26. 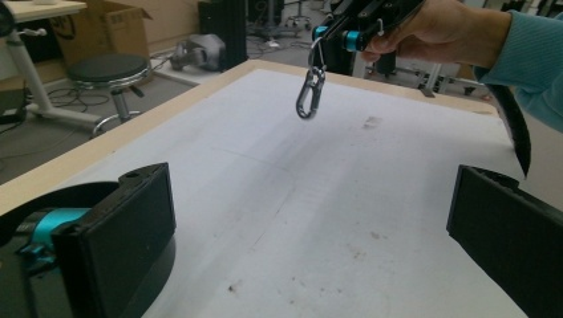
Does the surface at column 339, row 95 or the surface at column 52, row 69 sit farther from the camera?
surface at column 52, row 69
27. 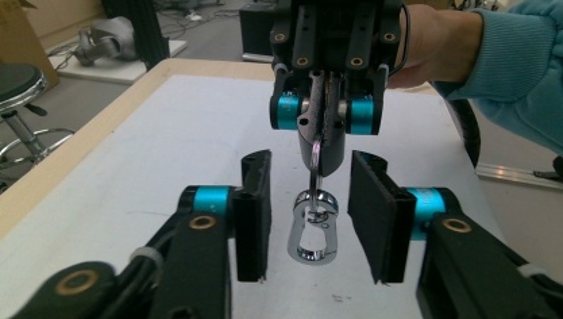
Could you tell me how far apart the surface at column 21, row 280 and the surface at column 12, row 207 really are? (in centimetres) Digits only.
13.0
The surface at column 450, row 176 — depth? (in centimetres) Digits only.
36.2
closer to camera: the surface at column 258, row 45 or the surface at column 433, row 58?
surface at column 433, row 58
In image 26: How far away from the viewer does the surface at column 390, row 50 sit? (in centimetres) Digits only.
28.5
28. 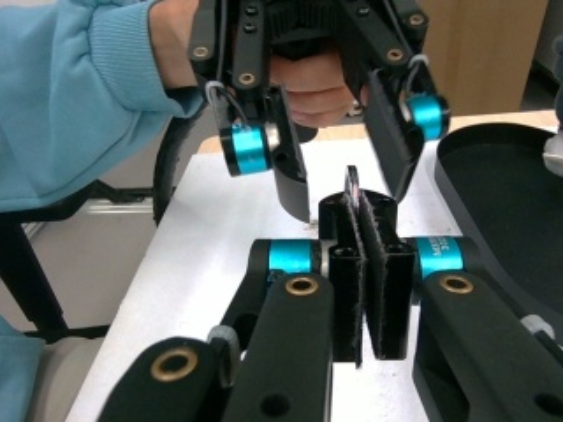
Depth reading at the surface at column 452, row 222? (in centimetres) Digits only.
35.8
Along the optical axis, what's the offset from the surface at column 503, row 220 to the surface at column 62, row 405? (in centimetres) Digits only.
7.9
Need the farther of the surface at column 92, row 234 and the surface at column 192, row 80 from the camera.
surface at column 92, row 234
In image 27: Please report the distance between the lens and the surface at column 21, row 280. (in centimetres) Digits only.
26.4
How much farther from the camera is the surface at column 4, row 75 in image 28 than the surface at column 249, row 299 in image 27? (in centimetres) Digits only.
3.9
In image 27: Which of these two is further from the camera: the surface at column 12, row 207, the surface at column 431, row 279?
surface at column 12, row 207
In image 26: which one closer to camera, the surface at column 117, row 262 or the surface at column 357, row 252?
surface at column 117, row 262
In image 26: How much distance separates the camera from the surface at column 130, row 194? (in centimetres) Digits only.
6.8
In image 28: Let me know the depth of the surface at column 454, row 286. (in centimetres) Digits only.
6.6
